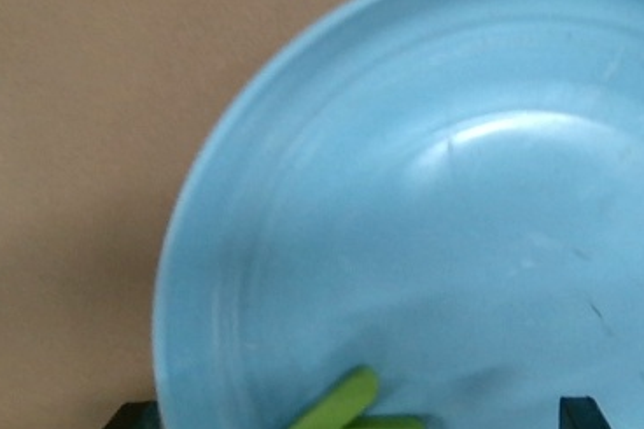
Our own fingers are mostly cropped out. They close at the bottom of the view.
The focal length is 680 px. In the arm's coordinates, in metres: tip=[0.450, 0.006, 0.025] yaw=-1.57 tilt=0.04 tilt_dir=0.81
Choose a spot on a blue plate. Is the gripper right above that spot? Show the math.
Blue plate: at (534, 177)
Spot straight below the gripper: (367, 376)
Error right in the image ≈ 0.047 m
Error up in the image ≈ 0.054 m
Image right, in the arm's axes = (cos(yaw), sin(yaw)) = (cos(-1.57), sin(-1.57)) = (0.001, -1.000)
Image up, in the arm's axes = (-sin(yaw), cos(yaw)) = (1.000, 0.001)
Move = error right × image right + error up × image up = 0.047 × (0.001, -1.000) + 0.054 × (1.000, 0.001) = (0.054, -0.047) m
New position = tip + move = (0.450, 0.006) + (0.054, -0.047) = (0.504, -0.041) m
Distance to move = √(0.054² + (-0.047)²) = 0.072 m
Lined up (within 0.02 m)? 0.072 ≥ 0.02, so no
